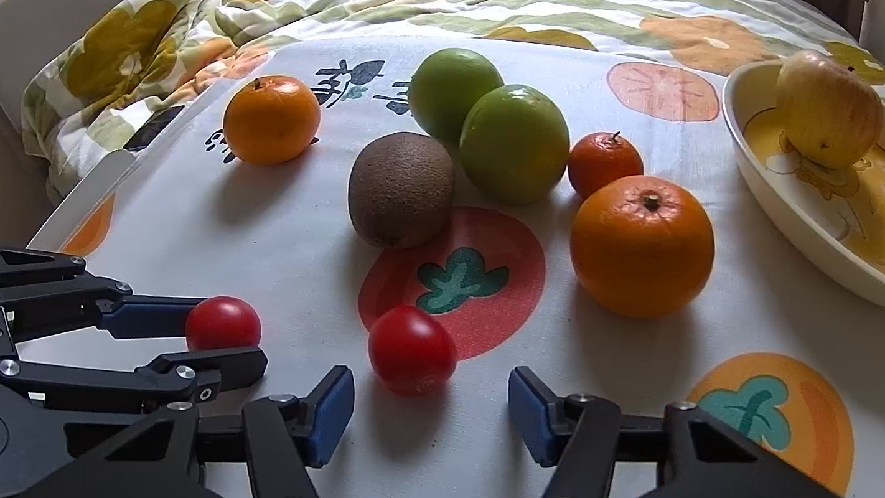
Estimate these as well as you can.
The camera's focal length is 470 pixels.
From the camera's view, to reach the small mandarin, which way must the kiwi travel horizontally?
a: left b: right
-> b
Considering only width, is the kiwi too wide to pass between fingers opened to 2 cm?
a: No b: Yes
-> b
in this photo, which way does the kiwi have to slide to end up at the cream bowl at (818, 241): right or left?
a: left b: right
-> b
